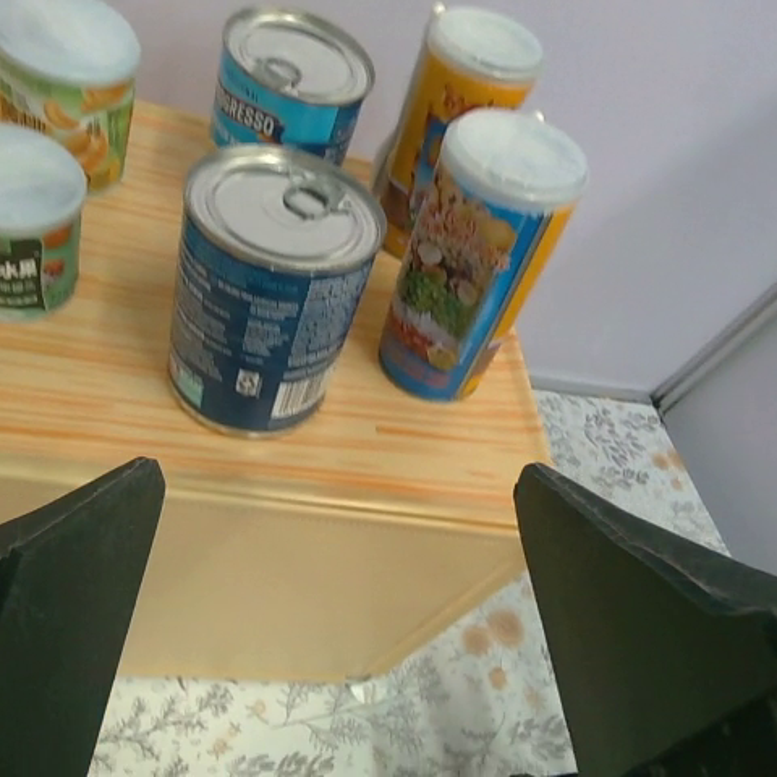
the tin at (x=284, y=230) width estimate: 3.0 inches
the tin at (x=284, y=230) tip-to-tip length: 5.2 inches
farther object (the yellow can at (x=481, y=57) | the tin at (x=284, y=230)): the yellow can
